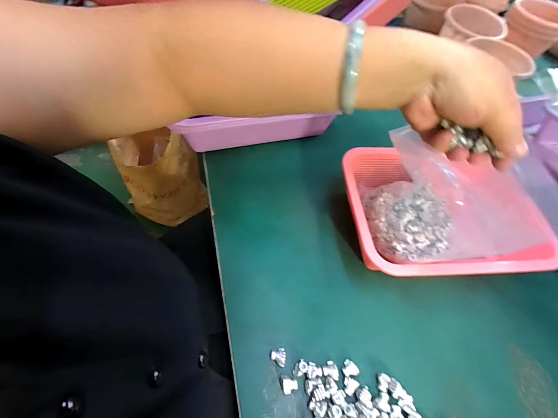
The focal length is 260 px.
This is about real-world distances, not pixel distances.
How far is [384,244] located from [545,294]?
0.23 meters

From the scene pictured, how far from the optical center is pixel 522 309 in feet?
1.14

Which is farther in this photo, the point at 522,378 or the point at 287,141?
the point at 287,141

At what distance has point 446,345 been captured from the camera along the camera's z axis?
12.92 inches

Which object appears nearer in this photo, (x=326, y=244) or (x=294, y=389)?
(x=294, y=389)

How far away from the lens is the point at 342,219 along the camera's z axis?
0.41m

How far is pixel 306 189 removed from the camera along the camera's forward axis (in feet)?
1.41

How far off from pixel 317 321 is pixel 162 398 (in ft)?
0.67

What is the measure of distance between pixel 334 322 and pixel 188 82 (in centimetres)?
30.5

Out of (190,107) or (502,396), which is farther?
(502,396)

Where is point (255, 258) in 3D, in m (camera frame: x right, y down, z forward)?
(-0.032, 0.069, 0.361)

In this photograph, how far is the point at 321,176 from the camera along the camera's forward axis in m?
0.44

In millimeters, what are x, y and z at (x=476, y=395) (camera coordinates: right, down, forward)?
(229, 217, 300)

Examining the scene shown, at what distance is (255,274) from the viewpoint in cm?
34.9

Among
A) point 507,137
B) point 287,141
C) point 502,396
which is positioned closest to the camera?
point 507,137

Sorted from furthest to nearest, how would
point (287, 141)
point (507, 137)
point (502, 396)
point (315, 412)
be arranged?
1. point (287, 141)
2. point (502, 396)
3. point (315, 412)
4. point (507, 137)

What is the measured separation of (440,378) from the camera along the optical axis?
308 millimetres

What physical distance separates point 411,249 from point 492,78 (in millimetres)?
205

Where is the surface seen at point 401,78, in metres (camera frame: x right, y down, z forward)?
(0.095, -0.101, 0.199)

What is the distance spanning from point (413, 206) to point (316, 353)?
0.750ft

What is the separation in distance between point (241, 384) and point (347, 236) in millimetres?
238

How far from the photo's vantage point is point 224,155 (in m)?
0.44

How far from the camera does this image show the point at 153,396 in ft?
0.51
